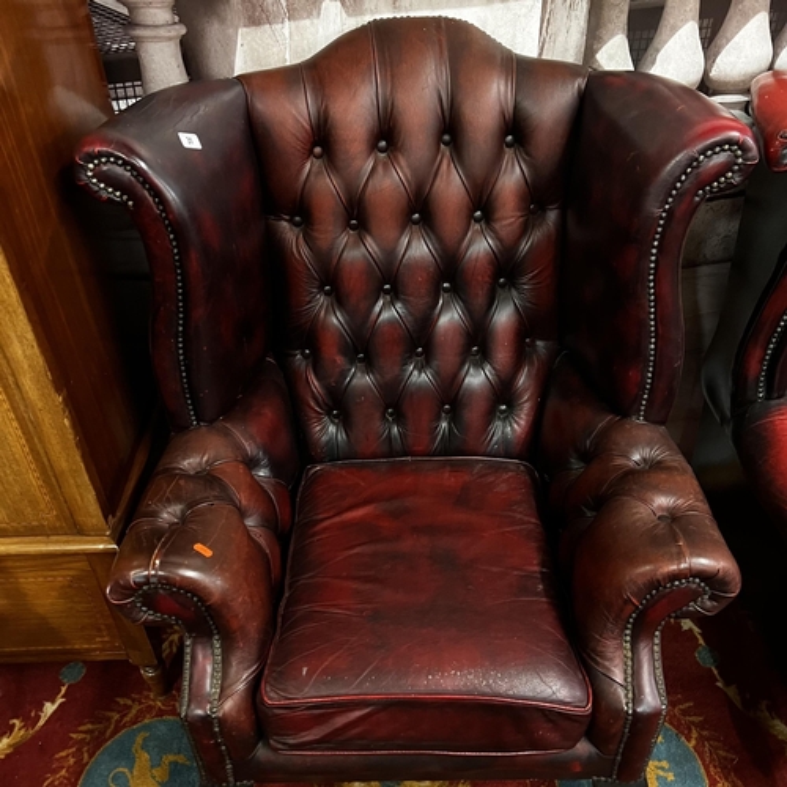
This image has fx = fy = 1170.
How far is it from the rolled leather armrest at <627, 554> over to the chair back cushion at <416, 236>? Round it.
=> 0.6 m
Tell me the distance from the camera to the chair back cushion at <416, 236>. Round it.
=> 1.9 m
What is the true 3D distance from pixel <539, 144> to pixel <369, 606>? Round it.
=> 0.8 m
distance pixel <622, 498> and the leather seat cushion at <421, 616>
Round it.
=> 0.3 m
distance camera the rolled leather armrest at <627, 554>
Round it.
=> 1.6 m
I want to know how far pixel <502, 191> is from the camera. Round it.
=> 1.9 m
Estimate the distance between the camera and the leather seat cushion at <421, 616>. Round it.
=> 1.7 m
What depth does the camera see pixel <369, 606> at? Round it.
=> 1.7 m
